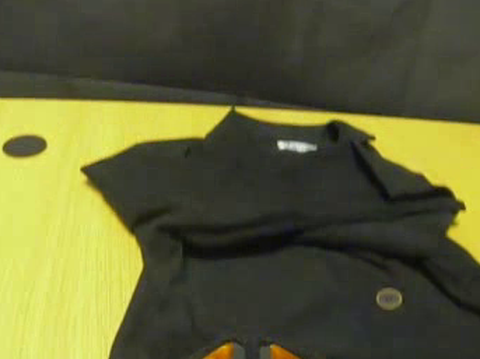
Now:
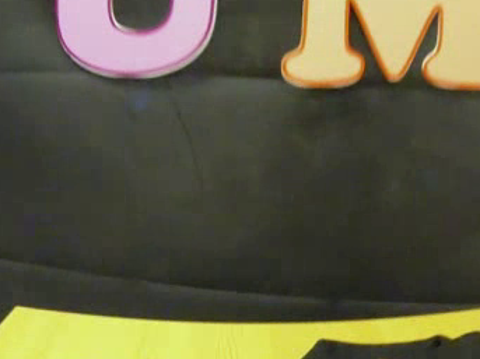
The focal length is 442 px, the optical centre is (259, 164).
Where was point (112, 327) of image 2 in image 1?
[50, 107]
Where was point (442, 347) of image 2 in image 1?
[335, 131]
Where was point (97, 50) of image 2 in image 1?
out of view
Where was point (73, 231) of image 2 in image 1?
[13, 36]
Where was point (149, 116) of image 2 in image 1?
out of view
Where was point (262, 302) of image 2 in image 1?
[176, 99]
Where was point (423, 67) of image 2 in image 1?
out of view
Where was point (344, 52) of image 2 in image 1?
out of view
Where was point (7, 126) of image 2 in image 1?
out of view
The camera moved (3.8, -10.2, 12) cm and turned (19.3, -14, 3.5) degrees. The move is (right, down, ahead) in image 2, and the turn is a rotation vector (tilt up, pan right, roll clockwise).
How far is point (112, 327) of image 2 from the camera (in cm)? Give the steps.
Match in image 1: (50, 107)
Lens distortion: too large to triangulate
Depth by eye: about 48.2 cm
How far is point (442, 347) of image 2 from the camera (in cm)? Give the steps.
Match in image 1: (335, 131)
Lens distortion: too large to triangulate
Depth by eye: about 41.3 cm
